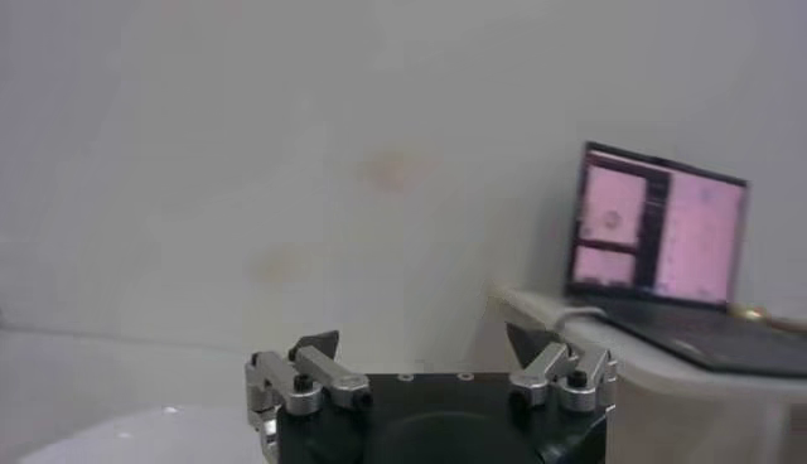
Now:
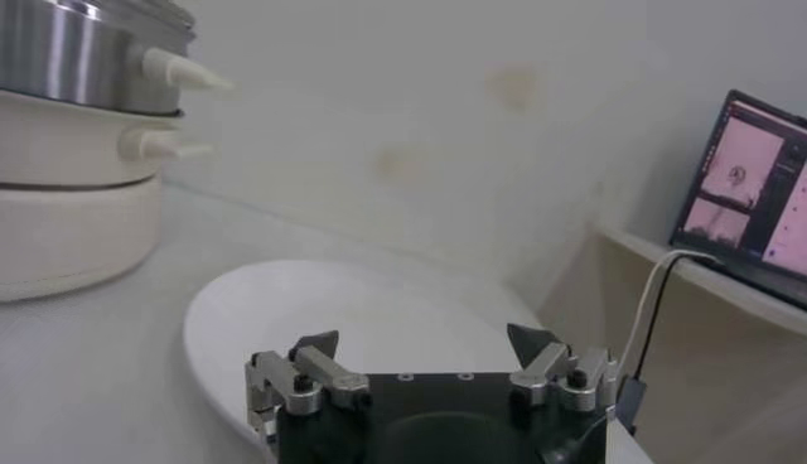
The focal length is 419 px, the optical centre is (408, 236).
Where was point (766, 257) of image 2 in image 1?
[657, 291]
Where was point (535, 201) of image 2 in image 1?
[427, 275]
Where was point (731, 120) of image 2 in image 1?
[593, 169]
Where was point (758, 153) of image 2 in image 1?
[625, 195]
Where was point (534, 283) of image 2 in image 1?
[445, 358]
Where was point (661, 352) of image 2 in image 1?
hidden
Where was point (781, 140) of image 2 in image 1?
[643, 180]
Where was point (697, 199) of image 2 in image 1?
[580, 248]
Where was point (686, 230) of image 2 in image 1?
[577, 279]
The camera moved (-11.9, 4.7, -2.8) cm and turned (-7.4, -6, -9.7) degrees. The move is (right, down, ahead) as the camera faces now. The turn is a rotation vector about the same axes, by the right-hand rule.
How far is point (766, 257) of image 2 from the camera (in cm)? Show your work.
In image 1: (657, 291)
Lens distortion: small
Corrected for the turn = (657, 291) rotated by (7.4, 6, 9.7) degrees = (706, 286)
Parallax in x = 706 - 766 = -60 px
Pixels from centre = 706 - 408 = 298 px
Depth = (focal length * move right - pixels from centre * move ahead) / parallax = (419 * (-11.9) - 298 * (-2.8)) / (-60) = (-4986.1 - (-834.4)) / (-60) = -4151.7 / (-60) = 69.2 cm
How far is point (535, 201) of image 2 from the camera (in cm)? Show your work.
In image 1: (427, 275)
Lens distortion: small
Corrected for the turn = (427, 275) rotated by (7.4, 6, 9.7) degrees = (469, 227)
Parallax in x = 469 - 535 = -66 px
Pixels from centre = 469 - 408 = 61 px
Depth = (focal length * move right - pixels from centre * move ahead) / parallax = (419 * (-11.9) - 61 * (-2.8)) / (-66) = (-4986.1 - (-170.8)) / (-66) = -4815.3 / (-66) = 73.0 cm
